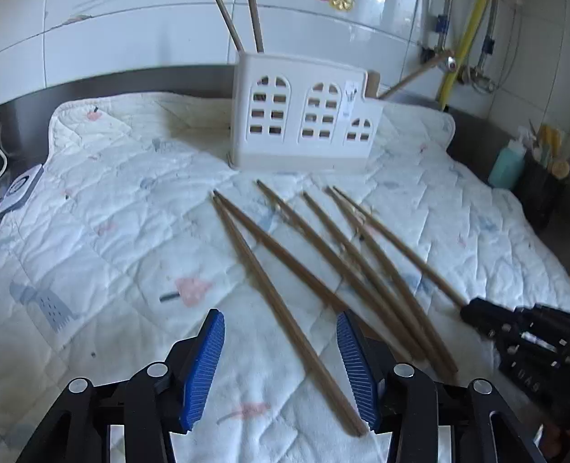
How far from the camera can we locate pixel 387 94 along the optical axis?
32.0 cm

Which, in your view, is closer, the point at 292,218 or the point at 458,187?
the point at 292,218

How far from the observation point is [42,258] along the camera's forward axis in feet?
0.58

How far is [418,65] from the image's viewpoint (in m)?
0.45

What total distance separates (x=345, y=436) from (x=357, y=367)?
0.08m

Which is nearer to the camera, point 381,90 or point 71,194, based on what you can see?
point 71,194

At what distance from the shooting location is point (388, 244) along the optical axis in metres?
0.26

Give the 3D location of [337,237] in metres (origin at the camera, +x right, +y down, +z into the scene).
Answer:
(0.048, 0.005, 0.252)

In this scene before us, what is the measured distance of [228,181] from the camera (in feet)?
1.01

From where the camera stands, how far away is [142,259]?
0.651 feet

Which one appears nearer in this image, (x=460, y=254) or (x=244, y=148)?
(x=460, y=254)

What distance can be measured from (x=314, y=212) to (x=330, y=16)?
14.25 inches

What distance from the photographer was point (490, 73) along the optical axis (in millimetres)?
467

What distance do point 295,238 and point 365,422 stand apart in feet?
0.53

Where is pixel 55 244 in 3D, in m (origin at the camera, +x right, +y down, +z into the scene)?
(-0.210, 0.009, 0.192)

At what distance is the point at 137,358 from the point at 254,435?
0.08 meters

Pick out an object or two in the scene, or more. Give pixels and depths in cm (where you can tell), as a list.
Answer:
- dark container (541,196)
- white quilted mat (119,224): 22.6 cm

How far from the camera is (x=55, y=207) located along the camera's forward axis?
231 millimetres
